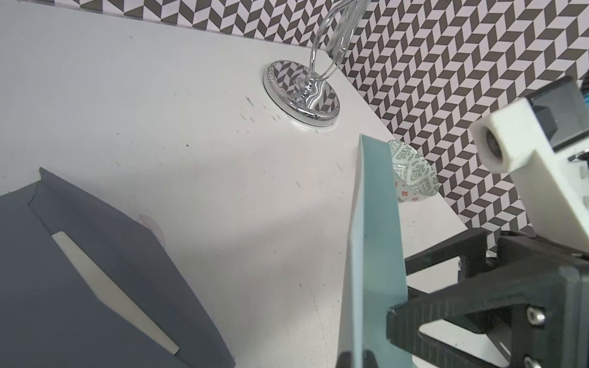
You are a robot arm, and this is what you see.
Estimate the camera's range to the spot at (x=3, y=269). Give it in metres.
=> 0.245 m
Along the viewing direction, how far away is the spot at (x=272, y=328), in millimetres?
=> 285 mm
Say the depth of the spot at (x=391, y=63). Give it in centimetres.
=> 67.7 cm
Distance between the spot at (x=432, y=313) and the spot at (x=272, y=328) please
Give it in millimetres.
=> 196 mm
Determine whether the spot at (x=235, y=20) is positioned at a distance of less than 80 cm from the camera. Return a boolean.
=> true
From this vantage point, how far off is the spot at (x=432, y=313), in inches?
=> 5.0 in
